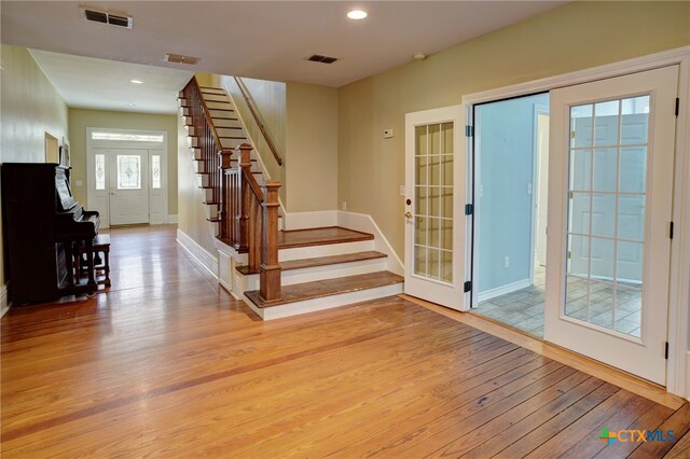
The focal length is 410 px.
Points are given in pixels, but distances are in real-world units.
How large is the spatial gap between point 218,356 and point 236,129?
523cm

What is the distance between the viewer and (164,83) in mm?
7398

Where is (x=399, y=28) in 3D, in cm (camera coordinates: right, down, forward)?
(47, -174, 355)

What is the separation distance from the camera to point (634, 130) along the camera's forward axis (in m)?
2.72

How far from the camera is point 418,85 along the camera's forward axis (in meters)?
4.46

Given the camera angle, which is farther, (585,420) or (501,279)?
(501,279)

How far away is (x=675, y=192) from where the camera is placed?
2.51m

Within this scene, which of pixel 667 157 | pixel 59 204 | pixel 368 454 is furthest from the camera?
pixel 59 204

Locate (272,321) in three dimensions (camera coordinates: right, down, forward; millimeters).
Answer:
(-681, 863, 3842)

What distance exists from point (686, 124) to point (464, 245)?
1.95 meters

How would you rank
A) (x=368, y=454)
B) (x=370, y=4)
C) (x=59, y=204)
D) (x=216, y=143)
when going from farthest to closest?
(x=216, y=143) > (x=59, y=204) > (x=370, y=4) > (x=368, y=454)

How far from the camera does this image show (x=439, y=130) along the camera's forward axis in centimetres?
422

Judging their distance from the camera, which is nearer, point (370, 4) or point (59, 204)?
point (370, 4)

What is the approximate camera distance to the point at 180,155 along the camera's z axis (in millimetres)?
7844

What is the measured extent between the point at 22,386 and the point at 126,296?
6.60 ft

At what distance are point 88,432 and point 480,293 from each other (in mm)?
3630

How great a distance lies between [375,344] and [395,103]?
113 inches

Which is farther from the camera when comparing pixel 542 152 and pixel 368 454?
pixel 542 152

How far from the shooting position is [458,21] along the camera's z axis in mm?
3371

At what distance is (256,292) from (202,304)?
608mm

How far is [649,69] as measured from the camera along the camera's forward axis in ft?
8.50

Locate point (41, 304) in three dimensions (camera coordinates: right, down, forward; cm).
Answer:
(-316, 78, 428)

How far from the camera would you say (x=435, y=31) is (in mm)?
3615
